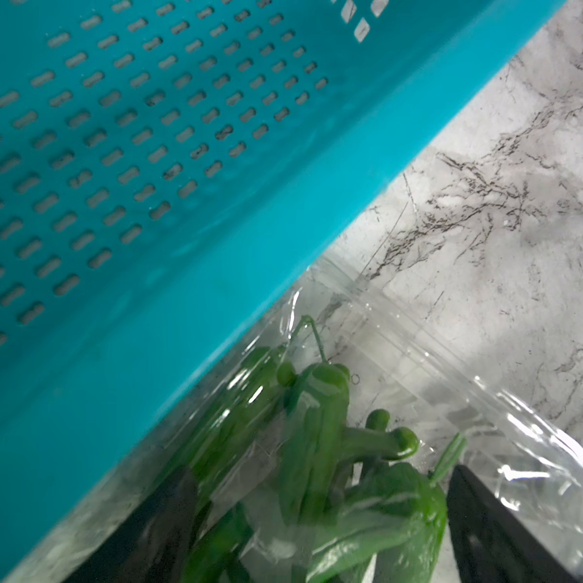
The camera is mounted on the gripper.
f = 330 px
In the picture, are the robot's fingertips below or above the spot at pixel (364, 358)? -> Below.
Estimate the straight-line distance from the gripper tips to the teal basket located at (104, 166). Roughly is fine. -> Approx. 13 centimetres.
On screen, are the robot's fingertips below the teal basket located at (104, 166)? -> Yes.
